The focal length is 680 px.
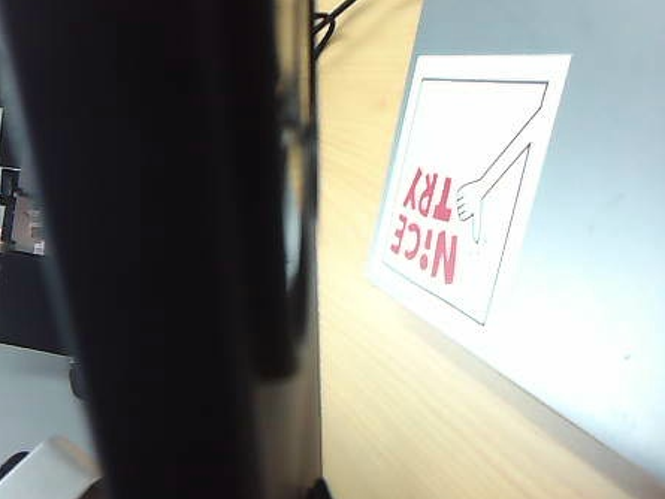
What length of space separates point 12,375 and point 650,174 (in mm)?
3622

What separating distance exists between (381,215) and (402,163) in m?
0.024

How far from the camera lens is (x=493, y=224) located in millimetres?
214

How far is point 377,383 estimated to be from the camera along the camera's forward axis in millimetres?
314

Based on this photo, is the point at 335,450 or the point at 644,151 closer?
the point at 644,151

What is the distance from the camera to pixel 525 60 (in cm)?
20.9

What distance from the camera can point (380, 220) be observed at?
11.16 inches

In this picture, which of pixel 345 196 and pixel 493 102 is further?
pixel 345 196

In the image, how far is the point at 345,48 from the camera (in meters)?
0.399

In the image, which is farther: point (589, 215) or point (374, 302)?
point (374, 302)

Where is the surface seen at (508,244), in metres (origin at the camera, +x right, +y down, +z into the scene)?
(0.054, -0.002, 0.206)

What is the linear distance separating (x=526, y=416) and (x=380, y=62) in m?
0.205

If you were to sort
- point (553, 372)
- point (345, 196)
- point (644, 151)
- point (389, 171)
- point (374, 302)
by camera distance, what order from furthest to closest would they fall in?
point (345, 196) → point (374, 302) → point (389, 171) → point (553, 372) → point (644, 151)

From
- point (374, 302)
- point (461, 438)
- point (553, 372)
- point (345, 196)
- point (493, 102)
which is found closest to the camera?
point (553, 372)

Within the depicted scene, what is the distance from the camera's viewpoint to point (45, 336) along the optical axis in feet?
10.060

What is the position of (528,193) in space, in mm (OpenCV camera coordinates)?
(58, -17, 200)

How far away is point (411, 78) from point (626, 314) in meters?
0.145

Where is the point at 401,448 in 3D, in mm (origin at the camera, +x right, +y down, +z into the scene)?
(29, 85, 288)

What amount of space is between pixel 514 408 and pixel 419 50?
5.62 inches

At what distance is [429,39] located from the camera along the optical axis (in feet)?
0.868

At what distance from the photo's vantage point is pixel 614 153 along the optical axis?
17.1 centimetres

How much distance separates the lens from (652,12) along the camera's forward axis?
0.165 metres

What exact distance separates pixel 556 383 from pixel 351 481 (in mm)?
171
